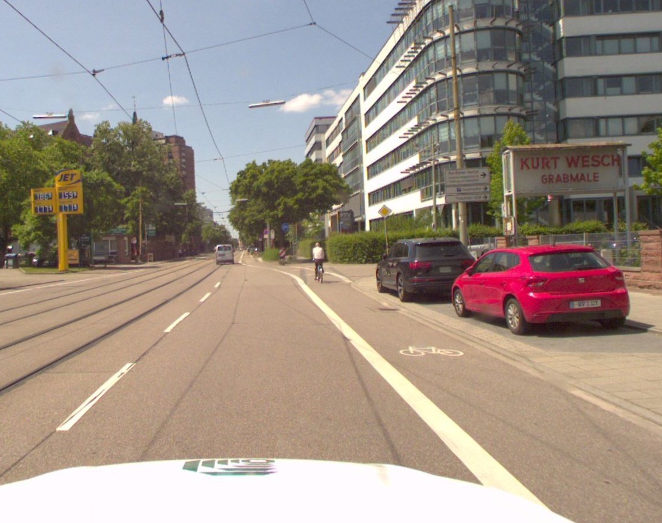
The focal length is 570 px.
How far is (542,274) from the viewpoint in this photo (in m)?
9.86

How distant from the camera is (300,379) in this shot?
21.7 ft

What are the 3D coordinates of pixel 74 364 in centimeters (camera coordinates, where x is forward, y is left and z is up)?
(717, 349, -139)

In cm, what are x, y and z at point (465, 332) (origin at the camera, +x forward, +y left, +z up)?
(1058, -220, -121)

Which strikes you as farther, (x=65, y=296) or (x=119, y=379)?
(x=65, y=296)

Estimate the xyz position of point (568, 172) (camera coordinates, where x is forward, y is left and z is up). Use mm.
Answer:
(22449, -8224, 3208)

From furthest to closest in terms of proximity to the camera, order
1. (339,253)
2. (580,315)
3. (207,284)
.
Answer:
(339,253)
(207,284)
(580,315)

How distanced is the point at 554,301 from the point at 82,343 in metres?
7.62

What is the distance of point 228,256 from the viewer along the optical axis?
51666 mm

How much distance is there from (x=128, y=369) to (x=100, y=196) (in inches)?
1996

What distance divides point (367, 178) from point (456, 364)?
205ft

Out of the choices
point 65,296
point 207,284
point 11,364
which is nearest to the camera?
point 11,364

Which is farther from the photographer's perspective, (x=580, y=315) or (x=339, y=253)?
(x=339, y=253)

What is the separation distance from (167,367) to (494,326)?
6.34 m

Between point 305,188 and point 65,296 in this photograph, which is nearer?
point 65,296

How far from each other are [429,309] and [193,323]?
5841mm

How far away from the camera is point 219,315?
1278 centimetres

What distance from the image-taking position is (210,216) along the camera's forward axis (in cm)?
7473

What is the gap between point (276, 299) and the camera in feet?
54.9

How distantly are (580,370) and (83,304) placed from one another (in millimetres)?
12919

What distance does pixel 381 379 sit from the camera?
690cm

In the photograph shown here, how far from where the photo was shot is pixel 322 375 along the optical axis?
689cm

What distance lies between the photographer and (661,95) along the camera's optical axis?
47998mm
